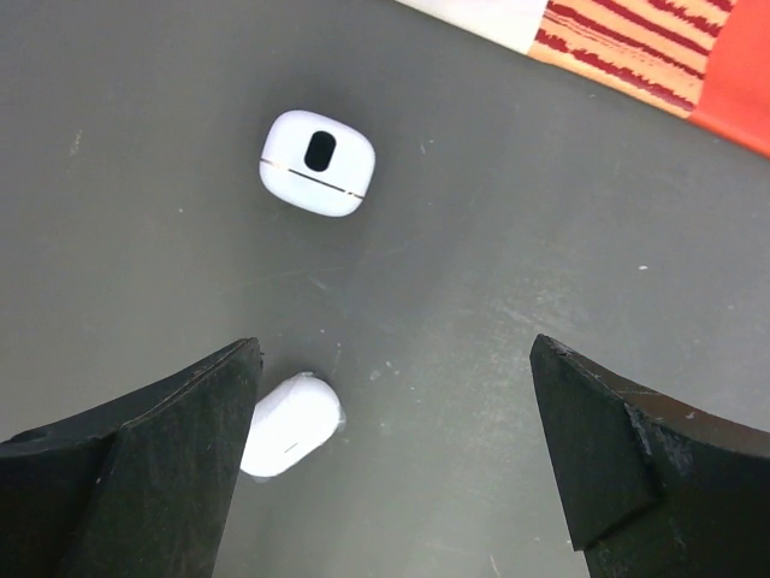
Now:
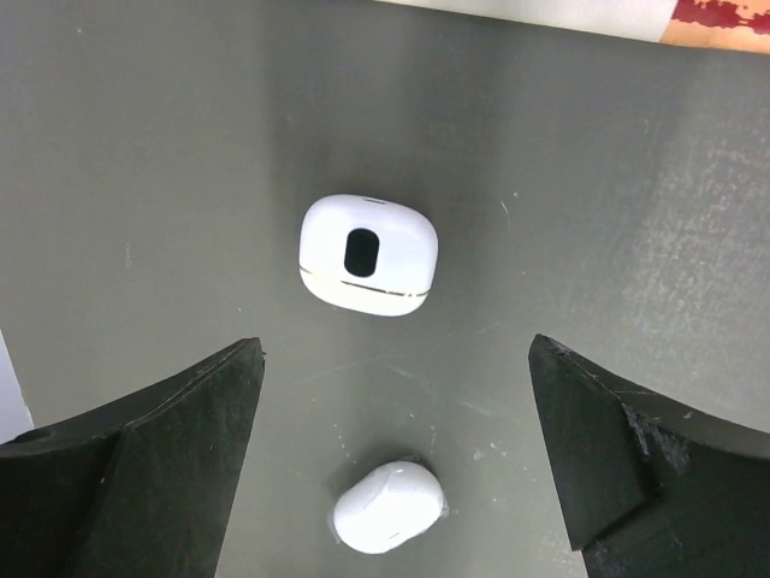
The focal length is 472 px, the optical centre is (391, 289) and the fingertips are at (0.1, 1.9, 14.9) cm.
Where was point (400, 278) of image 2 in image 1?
[344, 178]
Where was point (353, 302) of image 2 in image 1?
[300, 198]
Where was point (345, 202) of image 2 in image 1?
[310, 115]
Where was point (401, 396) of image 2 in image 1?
[316, 310]
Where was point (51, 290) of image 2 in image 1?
out of view
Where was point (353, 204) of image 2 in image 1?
[317, 116]
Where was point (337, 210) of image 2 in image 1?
[304, 118]
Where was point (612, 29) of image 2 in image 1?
[500, 39]
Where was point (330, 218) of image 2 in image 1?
[297, 122]
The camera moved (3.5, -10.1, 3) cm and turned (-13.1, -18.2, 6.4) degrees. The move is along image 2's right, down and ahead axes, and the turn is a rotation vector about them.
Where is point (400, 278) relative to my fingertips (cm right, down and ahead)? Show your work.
Same point in image 1: (344, 178)
Lens distortion: small
With the camera's turn undone = (344, 178) rotated by (13.1, 18.2, -6.4) degrees = (478, 50)
Shift in y = 50 - 278 = -228 px
Pixels from centre = 50 - 289 = -239 px
Depth = (focal length · move down - pixels from centre · move ahead) / shift = (472 · (-10.1) - (-239) · 3) / (-228) = (-4767.2 - (-717)) / (-228) = -4050.2 / (-228) = 17.8 cm
Right of the camera = (x - centre x) · depth / focal length = (400 - 391) · 17.8 / 472 = 0.3 cm
Down from the camera = (y - centre y) · depth / focal length = (278 - 289) · 17.8 / 472 = -0.4 cm
Offset = (right, down, depth) - fingertips = (0.3, -0.4, 17.8) - (0.1, 1.9, 14.9) = (0.2, -2.3, 2.9) cm
Between the fingers? no
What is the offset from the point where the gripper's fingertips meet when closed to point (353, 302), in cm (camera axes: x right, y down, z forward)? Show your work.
Same point in image 1: (300, 198)
Lens distortion: small
With the camera's turn undone = (300, 198) rotated by (13.1, 18.2, -6.4) degrees = (434, 83)
Shift in y = 83 - 302 = -219 px
Pixels from centre = 83 - 289 = -206 px
Depth = (focal length · move down - pixels from centre · move ahead) / shift = (472 · (-10.1) - (-206) · 3) / (-219) = (-4767.2 - (-618)) / (-219) = -4149.2 / (-219) = 18.9 cm
Right of the camera = (x - centre x) · depth / focal length = (353 - 391) · 18.9 / 472 = -1.5 cm
Down from the camera = (y - centre y) · depth / focal length = (302 - 289) · 18.9 / 472 = 0.5 cm
Offset = (right, down, depth) - fingertips = (-1.5, 0.5, 18.9) - (0.1, 1.9, 14.9) = (-1.6, -1.4, 4.0) cm
Between the fingers? no
